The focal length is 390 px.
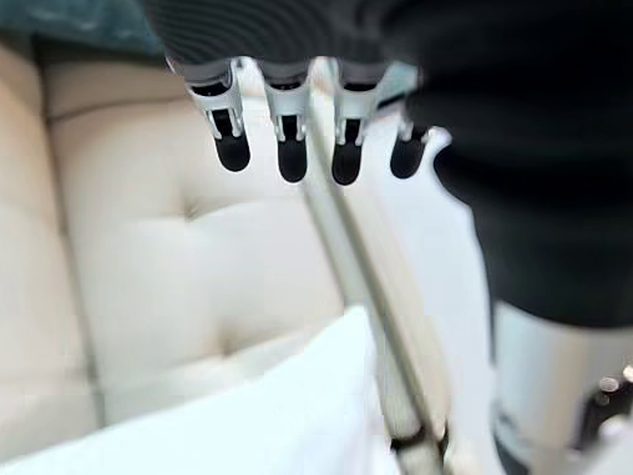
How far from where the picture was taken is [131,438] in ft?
0.587

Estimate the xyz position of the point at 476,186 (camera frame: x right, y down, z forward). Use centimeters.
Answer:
(2.8, -0.9, 6.7)

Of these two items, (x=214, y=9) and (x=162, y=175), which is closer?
(x=214, y=9)

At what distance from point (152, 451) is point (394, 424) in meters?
0.433

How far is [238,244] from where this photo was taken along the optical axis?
20.36 inches

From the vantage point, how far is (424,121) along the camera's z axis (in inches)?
2.76

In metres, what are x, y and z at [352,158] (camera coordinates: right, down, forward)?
(0.016, -0.036, 0.177)

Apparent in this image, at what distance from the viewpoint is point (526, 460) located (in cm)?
7.4

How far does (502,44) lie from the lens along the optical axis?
51 millimetres

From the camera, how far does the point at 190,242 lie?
0.502 metres

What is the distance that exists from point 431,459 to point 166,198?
0.492 metres

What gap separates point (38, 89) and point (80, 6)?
129mm

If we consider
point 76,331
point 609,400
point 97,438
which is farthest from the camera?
point 76,331

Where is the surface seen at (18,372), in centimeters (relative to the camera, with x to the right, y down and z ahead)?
(-27.3, 12.4, 38.5)

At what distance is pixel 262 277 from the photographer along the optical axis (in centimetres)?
51.3

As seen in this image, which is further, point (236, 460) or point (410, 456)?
point (410, 456)

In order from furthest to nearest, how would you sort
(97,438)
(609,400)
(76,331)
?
(76,331) → (97,438) → (609,400)

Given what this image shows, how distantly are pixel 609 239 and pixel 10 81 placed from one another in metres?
0.604

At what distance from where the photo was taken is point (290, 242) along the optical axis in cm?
54.4

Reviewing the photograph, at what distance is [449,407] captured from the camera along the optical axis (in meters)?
0.534

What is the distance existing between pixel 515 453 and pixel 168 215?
49.1 cm

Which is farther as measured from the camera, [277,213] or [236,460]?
[277,213]

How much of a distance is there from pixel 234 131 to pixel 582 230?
150 millimetres
